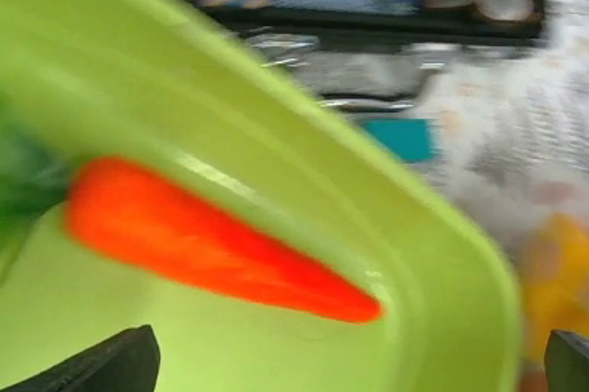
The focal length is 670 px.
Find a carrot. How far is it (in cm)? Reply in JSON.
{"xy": [134, 216], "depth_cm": 29.1}
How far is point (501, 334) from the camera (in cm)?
35.5
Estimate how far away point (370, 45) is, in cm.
36.9
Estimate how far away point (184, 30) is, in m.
0.261
